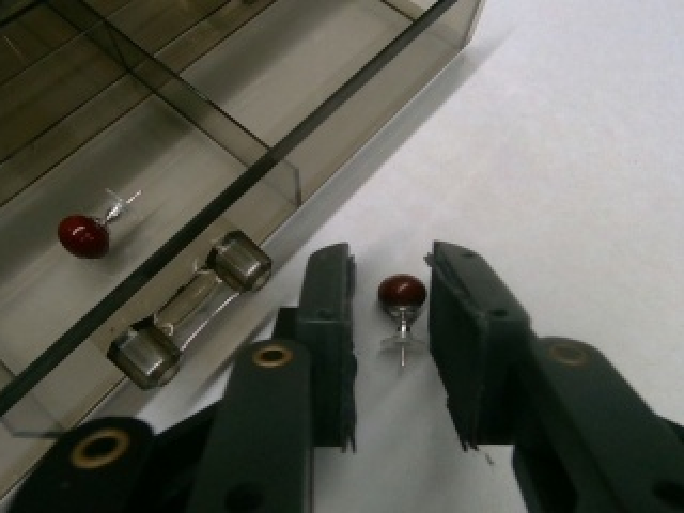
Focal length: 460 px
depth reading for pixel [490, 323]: 2.7 inches
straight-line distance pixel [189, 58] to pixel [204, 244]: 3.0 inches
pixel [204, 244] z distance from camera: 3.4 inches
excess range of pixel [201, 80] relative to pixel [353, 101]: 1.3 inches
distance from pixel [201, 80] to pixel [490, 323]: 4.3 inches
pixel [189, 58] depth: 5.3 inches
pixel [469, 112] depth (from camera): 5.4 inches
